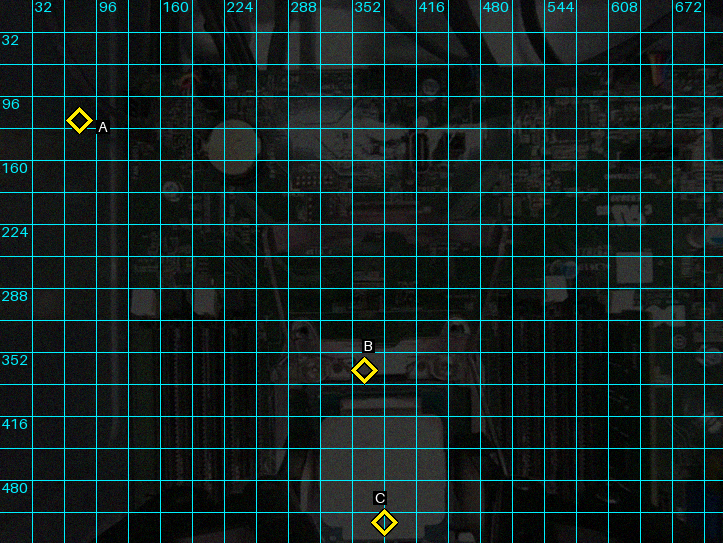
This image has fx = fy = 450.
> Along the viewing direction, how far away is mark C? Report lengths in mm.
I'd say 156 mm.
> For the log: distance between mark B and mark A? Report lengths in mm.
It's about 125 mm.
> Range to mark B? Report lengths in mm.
I'd say 159 mm.
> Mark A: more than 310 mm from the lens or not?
no
